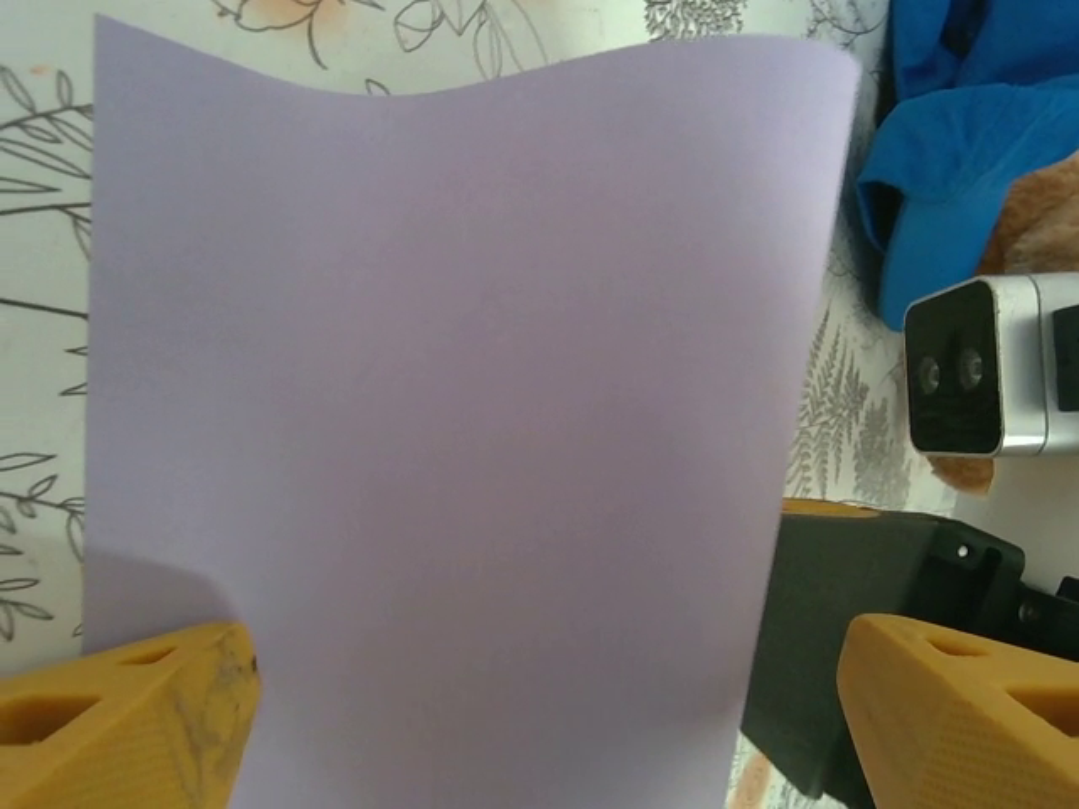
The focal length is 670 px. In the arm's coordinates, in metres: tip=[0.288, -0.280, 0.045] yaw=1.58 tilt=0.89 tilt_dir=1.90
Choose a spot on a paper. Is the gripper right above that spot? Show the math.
Paper: at (447, 361)
Where the gripper would land: (452, 608)
Gap right in the picture ≈ 0.003 m
Gap up in the picture ≈ 0.039 m
Picture right, in the arm's axes = (cos(yaw), sin(yaw)) = (cos(1.58), sin(1.58)) = (-0.009, 1.000)
Picture up, in the arm's axes = (-sin(yaw), cos(yaw)) = (-1.000, -0.009)
Move = gap right × picture right + gap up × picture up = 0.003 × (-0.009, 1.000) + 0.039 × (-1.000, -0.009) = (-0.039, 0.003) m
Target = tip + move = (0.288, -0.280) + (-0.039, 0.003) = (0.249, -0.277) m
Length of the move = √((-0.039)² + 0.003²) = 0.039 m
Lined up (within 0.02 m)? 0.039 ≥ 0.02, so no
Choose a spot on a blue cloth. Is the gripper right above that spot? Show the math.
Blue cloth: at (983, 117)
Where the gripper would land: (452, 608)
Gap right in the picture ≈ 0.203 m
Gap up in the picture ≈ 0.099 m
Picture right, in the arm's axes = (cos(yaw), sin(yaw)) = (cos(1.58), sin(1.58)) = (-0.009, 1.000)
Picture up, in the arm's axes = (-sin(yaw), cos(yaw)) = (-1.000, -0.009)
Move = gap right × picture right + gap up × picture up = 0.203 × (-0.009, 1.000) + 0.099 × (-1.000, -0.009) = (-0.101, 0.202) m
Target = tip + move = (0.288, -0.280) + (-0.101, 0.202) = (0.187, -0.078) m
Length of the move = √((-0.101)² + 0.202²) = 0.226 m
Lined up (within 0.02 m)? 0.226 ≥ 0.02, so no
